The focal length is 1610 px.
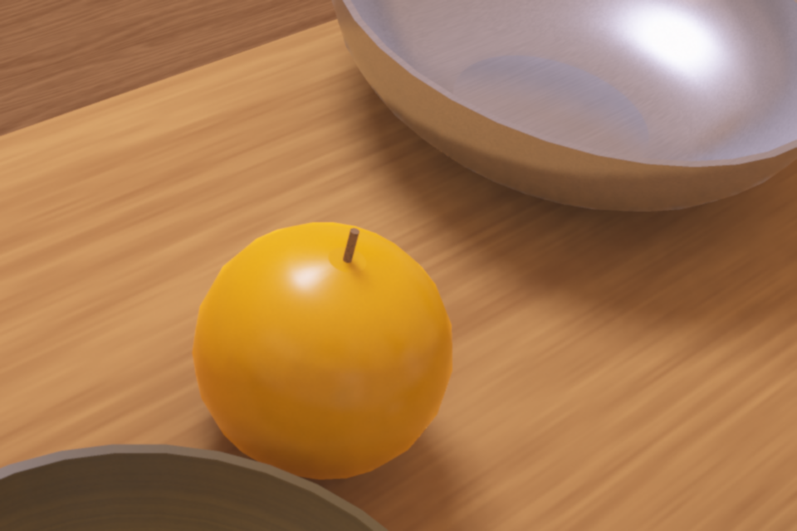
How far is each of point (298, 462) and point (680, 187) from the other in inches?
6.97

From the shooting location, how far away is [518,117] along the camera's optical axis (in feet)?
2.024

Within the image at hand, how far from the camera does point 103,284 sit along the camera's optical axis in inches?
19.67

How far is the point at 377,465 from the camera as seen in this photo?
0.438m

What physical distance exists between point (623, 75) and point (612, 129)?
0.131 feet

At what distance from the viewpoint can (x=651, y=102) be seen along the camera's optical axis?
645 mm

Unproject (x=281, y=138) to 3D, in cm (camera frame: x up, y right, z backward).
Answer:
(4.6, -4.2, -57.9)

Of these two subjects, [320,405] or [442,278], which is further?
[442,278]

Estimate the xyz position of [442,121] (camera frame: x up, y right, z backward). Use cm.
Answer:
(4.8, 1.4, -53.3)

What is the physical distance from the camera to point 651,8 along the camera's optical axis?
670mm

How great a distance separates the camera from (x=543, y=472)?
1.574 feet

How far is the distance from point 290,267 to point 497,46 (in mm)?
254

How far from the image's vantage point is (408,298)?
429 mm

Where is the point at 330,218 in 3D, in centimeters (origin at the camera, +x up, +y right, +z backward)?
(1.6, -2.3, -55.0)

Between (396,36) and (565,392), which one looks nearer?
(565,392)

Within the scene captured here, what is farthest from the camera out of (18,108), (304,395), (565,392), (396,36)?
(18,108)

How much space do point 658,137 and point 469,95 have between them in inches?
3.00

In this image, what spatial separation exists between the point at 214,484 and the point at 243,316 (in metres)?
0.044

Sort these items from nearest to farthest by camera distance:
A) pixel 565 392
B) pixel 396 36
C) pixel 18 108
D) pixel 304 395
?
pixel 304 395 < pixel 565 392 < pixel 396 36 < pixel 18 108

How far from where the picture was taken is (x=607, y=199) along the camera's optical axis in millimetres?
539

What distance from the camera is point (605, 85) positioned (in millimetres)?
649

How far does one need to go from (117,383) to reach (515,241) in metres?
0.161

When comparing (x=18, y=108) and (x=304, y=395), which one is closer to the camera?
(x=304, y=395)
